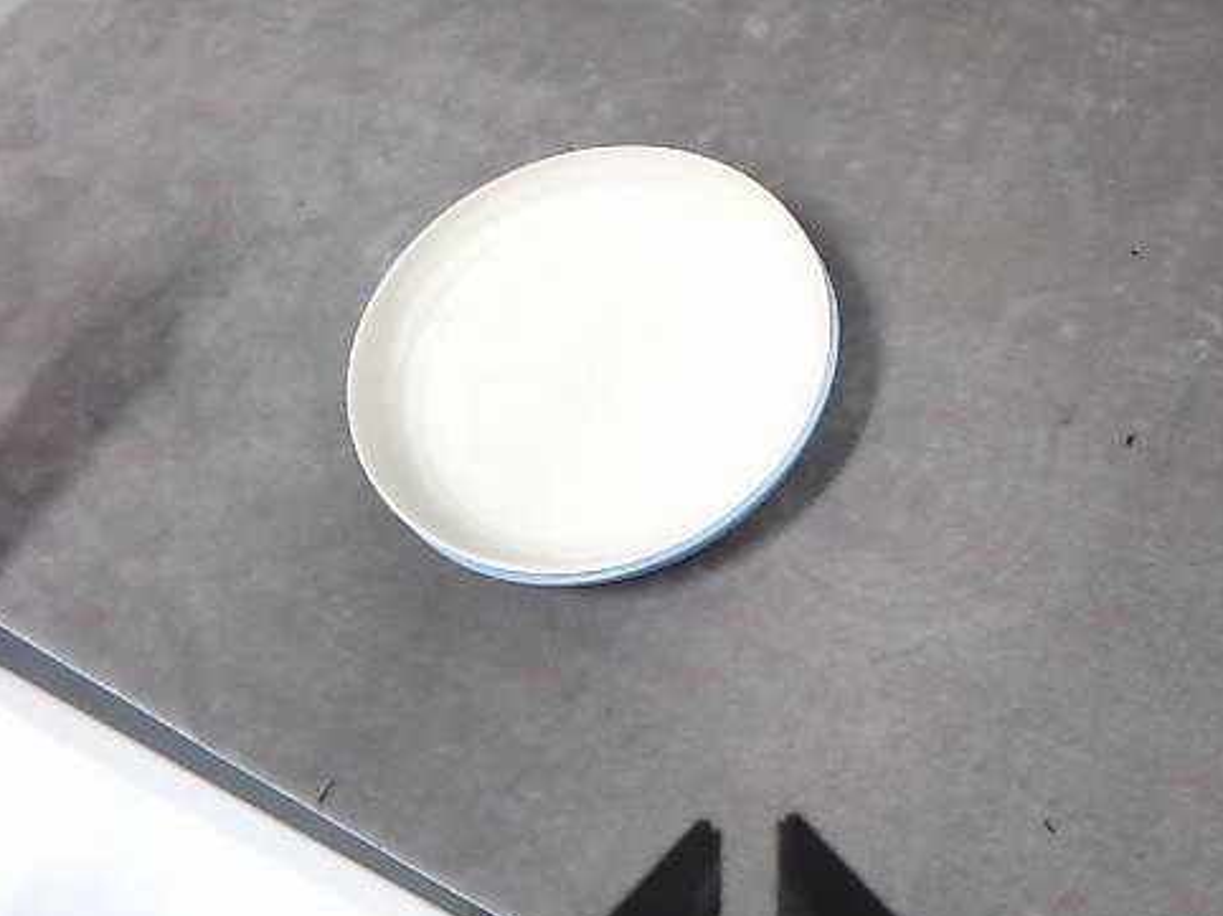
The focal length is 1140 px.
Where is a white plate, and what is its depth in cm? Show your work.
Location: (597, 351)
Endpoints: (384, 497), (802, 232)
Size in the image = √((802 - 384)² + (497 - 232)²) = 495 px
Actual size ≈ 20.0 cm
Depth = focal length · actual size / size in the image = 1140 · 20.0 / 495 = 46.1 cm
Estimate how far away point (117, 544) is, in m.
0.52
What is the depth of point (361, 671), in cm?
45.9
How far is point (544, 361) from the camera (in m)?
0.50
